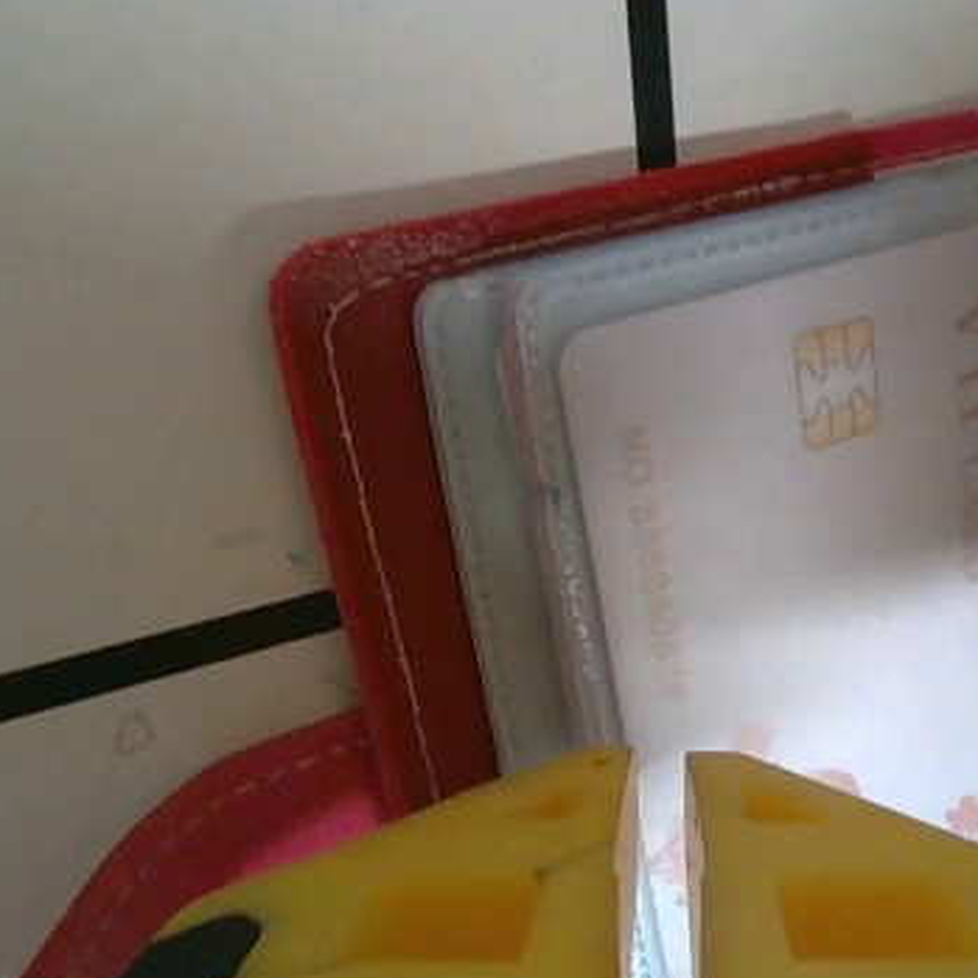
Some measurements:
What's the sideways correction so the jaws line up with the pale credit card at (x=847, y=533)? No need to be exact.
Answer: right 2 cm
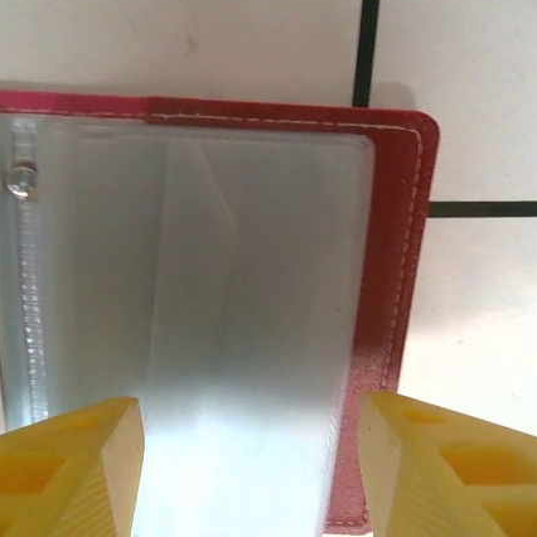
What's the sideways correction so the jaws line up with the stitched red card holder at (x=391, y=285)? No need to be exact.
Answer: right 3 cm
